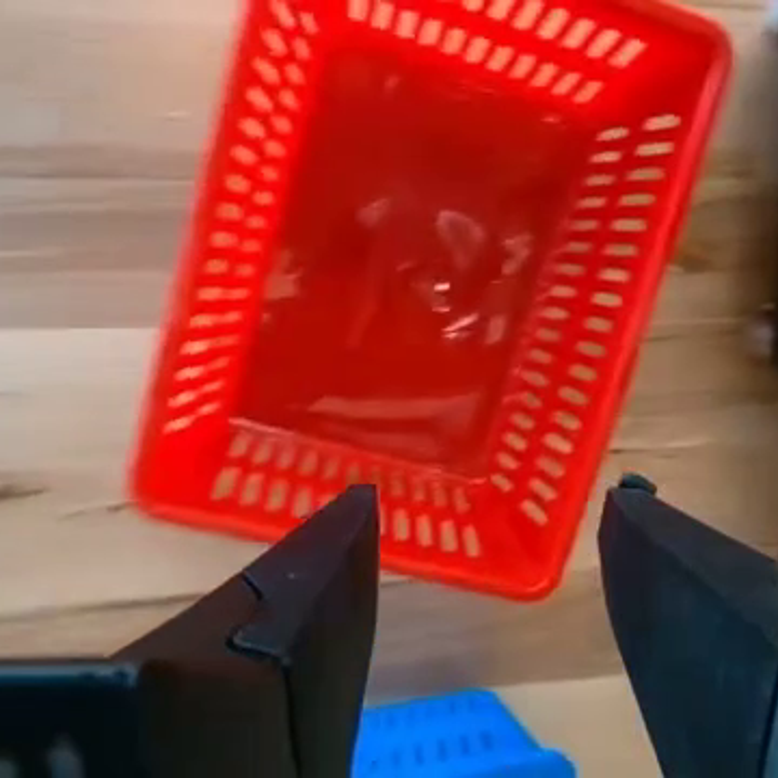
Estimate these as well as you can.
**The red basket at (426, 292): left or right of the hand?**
The answer is left.

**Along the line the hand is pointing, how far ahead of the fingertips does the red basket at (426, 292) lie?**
Something like 13 centimetres.

